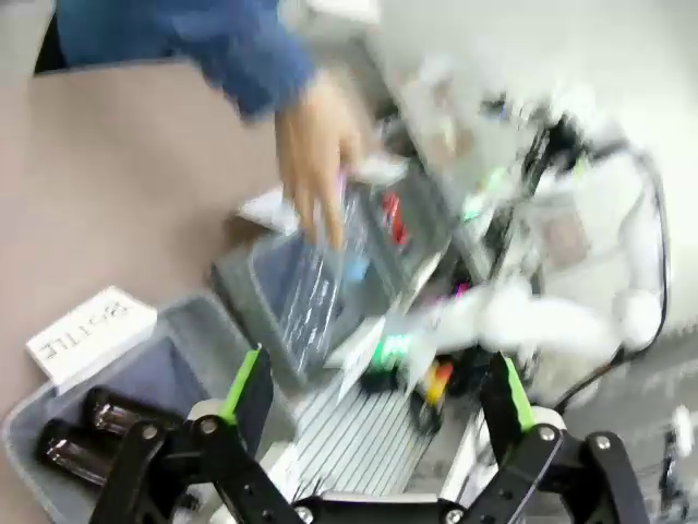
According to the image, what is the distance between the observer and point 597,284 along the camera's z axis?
3.319 metres

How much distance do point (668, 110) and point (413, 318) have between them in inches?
128.70

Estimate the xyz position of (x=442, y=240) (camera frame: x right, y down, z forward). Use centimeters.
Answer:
(24.1, -7.0, 100.7)

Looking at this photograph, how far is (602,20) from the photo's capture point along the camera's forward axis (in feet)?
7.726

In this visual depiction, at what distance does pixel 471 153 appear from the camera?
99.54 inches

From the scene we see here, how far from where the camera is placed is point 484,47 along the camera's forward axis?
2.924 meters

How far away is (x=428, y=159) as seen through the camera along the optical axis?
1863 millimetres

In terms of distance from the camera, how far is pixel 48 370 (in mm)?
281

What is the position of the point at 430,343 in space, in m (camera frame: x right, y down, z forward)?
(0.211, 0.197, 1.006)

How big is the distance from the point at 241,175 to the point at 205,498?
0.496 metres

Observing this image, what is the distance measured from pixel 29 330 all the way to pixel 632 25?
3.940m

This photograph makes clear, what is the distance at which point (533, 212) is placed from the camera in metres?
2.842

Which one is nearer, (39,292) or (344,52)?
(39,292)

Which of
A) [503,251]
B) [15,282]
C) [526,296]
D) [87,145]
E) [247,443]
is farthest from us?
[503,251]

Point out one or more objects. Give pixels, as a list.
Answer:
- red can [390,215]

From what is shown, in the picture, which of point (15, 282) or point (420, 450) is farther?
point (420, 450)

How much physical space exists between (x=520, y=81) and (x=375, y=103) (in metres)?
1.289

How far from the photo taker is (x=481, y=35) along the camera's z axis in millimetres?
2885
